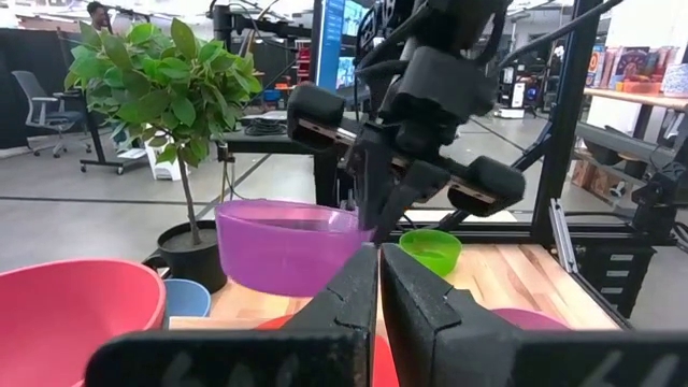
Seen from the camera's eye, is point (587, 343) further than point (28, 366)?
No

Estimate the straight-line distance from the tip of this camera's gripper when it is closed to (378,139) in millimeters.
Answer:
159

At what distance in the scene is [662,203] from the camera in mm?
693

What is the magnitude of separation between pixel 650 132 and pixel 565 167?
298.8 cm

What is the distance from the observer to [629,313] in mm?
773

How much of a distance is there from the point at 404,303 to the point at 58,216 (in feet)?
12.33

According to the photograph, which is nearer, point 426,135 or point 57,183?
point 426,135

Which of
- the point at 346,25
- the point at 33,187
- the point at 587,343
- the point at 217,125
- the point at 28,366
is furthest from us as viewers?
the point at 33,187

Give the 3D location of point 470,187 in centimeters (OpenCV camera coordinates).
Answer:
(9.8, -0.7, 27.6)

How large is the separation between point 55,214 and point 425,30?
3.74 m

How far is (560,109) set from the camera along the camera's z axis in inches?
25.35

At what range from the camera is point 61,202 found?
10.513 feet

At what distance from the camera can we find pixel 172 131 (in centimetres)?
43.7

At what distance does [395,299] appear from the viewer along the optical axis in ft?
0.27

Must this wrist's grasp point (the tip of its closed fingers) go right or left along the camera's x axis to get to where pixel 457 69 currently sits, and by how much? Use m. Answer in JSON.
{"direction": "right", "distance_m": 0.058}

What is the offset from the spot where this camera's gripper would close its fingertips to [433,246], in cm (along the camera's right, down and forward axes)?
(16.3, 8.1, 58.7)

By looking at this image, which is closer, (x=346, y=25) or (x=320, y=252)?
(x=320, y=252)

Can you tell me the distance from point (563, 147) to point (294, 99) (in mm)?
620

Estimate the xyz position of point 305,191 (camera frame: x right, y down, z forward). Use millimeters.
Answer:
(-385, -46, 3252)

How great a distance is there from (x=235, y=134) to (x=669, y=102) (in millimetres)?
2386

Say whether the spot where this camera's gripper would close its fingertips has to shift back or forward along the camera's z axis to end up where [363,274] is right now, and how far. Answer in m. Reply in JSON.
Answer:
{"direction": "back", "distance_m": 0.029}

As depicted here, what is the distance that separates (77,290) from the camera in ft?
0.85

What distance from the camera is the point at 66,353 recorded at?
25.5 cm

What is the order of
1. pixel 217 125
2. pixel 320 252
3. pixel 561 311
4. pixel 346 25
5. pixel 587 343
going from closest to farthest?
pixel 587 343
pixel 320 252
pixel 217 125
pixel 561 311
pixel 346 25

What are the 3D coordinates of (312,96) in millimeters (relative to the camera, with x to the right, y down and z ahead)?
(-25, -73, 253)

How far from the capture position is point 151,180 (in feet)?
12.29
